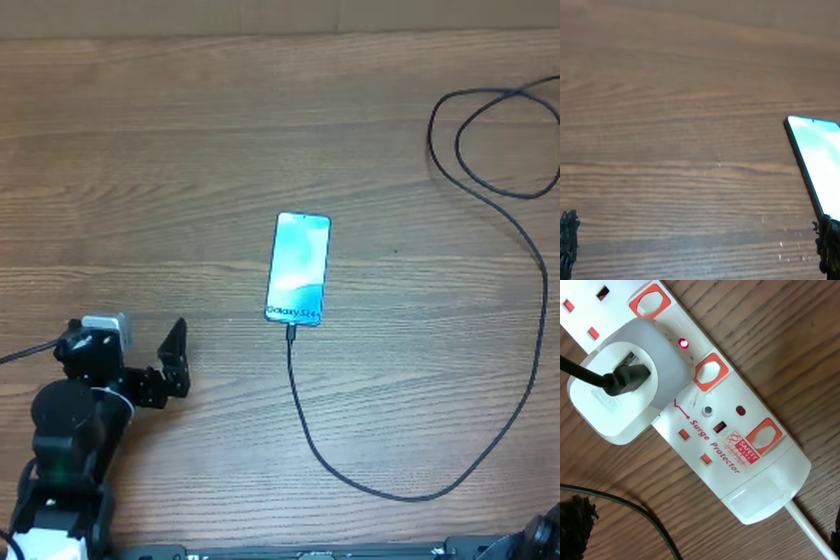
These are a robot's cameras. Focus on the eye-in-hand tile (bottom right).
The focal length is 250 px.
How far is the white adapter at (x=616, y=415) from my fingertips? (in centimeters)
7.8
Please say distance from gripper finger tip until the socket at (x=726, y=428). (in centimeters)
7.3
